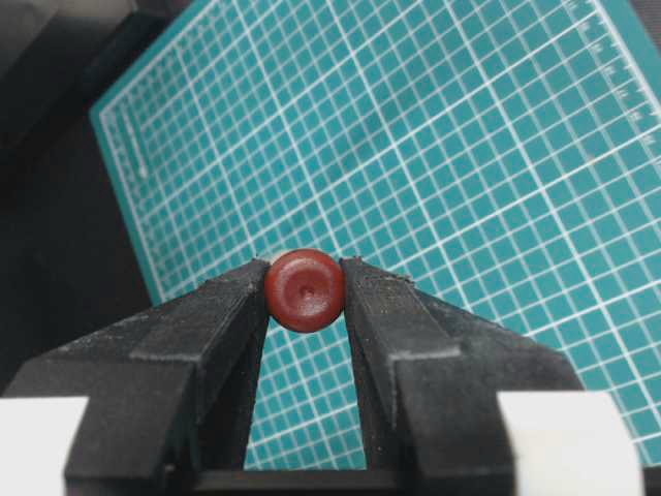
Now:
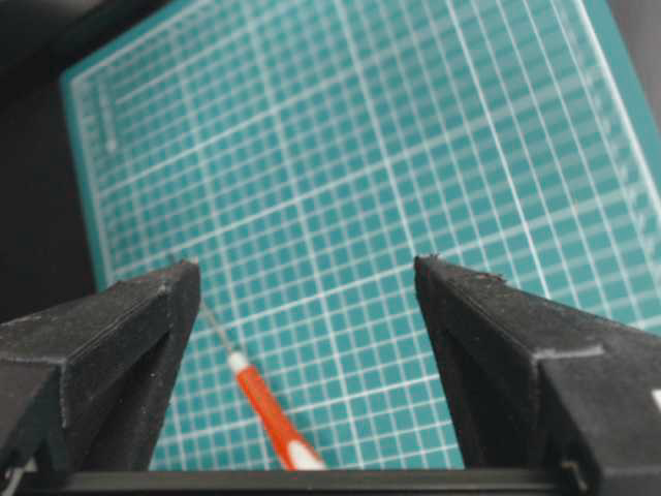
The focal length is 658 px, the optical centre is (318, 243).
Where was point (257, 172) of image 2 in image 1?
[275, 175]
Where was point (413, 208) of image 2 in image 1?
[427, 187]
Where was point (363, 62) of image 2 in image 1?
[356, 47]
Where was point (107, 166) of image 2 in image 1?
[143, 192]
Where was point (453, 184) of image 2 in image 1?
[462, 155]
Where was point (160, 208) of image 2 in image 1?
[195, 225]
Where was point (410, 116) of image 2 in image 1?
[410, 94]
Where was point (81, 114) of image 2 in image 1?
[112, 145]
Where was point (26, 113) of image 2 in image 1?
[67, 153]
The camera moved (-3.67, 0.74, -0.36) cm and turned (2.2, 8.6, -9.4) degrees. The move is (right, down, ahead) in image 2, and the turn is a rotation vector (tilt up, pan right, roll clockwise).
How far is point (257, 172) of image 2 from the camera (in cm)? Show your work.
Match in image 1: (275, 175)
Lens distortion: small
Without the rotation = (275, 175) rotated by (-2.2, -8.6, 9.4) degrees = (185, 185)
Parallax in x = 185 - 257 = -72 px
Pixels from centre = 185 - 318 = -133 px
Depth = (focal length * move right - pixels from centre * move ahead) / parallax = (658 * (-3.67) - (-133) * (-0.36)) / (-72) = (-2414.86 - 47.88) / (-72) = -2462.74 / (-72) = 34.2 cm
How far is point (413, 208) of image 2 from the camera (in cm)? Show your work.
Match in image 1: (427, 187)
Lens distortion: small
Without the rotation = (427, 187) rotated by (-2.2, -8.6, 9.4) degrees = (333, 223)
Parallax in x = 333 - 413 = -80 px
Pixels from centre = 333 - 318 = 15 px
Depth = (focal length * move right - pixels from centre * move ahead) / parallax = (658 * (-3.67) - 15 * (-0.36)) / (-80) = (-2414.86 - (-5.4)) / (-80) = -2409.46 / (-80) = 30.1 cm
